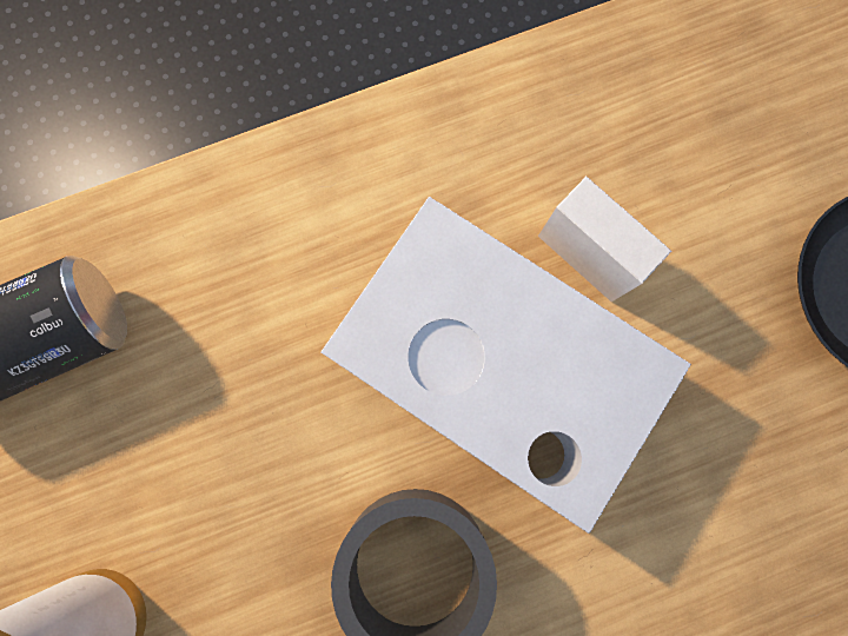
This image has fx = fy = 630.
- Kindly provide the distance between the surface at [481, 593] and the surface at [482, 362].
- approx. 0.135 metres
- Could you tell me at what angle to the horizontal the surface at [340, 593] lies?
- approx. 0 degrees
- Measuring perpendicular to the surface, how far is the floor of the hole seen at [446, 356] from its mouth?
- approx. 0.004 metres
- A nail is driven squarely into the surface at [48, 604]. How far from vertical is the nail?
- approx. 90 degrees
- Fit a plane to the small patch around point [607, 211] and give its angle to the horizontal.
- approx. 0 degrees
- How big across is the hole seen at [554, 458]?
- approx. 0.032 metres
